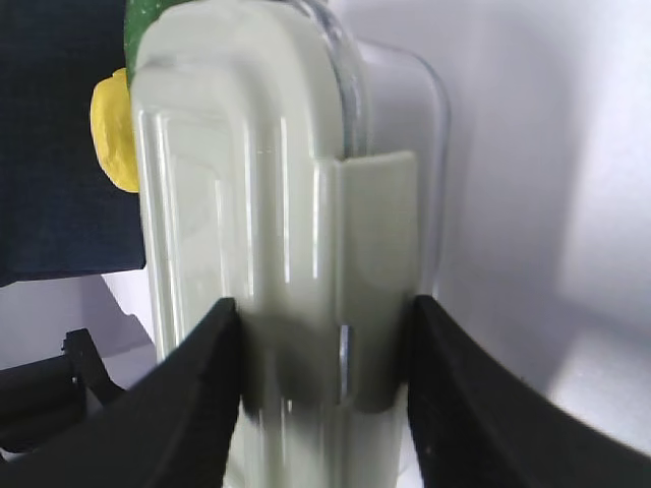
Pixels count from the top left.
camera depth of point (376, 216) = 89 mm.
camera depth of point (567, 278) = 112 mm.
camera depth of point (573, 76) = 104 mm.
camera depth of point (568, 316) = 114 mm.
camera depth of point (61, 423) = 572 mm.
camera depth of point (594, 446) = 63 mm.
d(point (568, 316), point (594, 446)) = 55 mm.
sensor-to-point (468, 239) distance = 133 mm.
